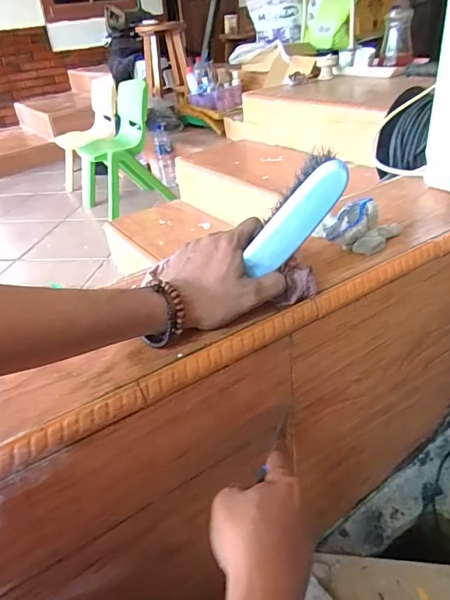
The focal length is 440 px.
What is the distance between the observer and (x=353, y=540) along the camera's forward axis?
706 mm

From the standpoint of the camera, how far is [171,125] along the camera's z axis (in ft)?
7.146

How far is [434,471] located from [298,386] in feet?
1.428

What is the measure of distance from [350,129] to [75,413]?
4.054ft

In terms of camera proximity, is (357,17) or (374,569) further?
(357,17)

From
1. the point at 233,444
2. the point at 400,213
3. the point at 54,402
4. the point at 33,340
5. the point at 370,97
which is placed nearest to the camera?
the point at 33,340

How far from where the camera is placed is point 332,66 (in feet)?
5.528

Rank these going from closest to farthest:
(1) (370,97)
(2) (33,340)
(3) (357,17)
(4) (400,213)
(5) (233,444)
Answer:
(2) (33,340) < (5) (233,444) < (4) (400,213) < (1) (370,97) < (3) (357,17)

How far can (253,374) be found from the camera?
1.452 feet

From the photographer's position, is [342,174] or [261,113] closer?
[342,174]

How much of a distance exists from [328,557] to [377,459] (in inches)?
6.61

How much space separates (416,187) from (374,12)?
66.80 inches

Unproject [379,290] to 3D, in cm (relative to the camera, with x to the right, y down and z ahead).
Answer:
(17.6, -1.1, 49.9)

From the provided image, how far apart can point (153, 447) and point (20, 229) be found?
6.229 feet

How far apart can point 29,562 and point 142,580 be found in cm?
14.3

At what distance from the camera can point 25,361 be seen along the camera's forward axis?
1.116 ft

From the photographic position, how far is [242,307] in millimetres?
408

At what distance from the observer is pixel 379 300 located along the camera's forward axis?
50.9 cm

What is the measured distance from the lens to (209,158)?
1.521 m

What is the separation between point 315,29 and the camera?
203.2 centimetres

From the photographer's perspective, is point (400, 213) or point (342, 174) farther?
point (400, 213)

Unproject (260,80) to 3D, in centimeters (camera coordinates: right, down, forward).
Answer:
(16.4, -101.2, 202.9)

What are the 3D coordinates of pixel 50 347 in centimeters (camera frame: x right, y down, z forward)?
(-13.5, 3.7, 34.0)
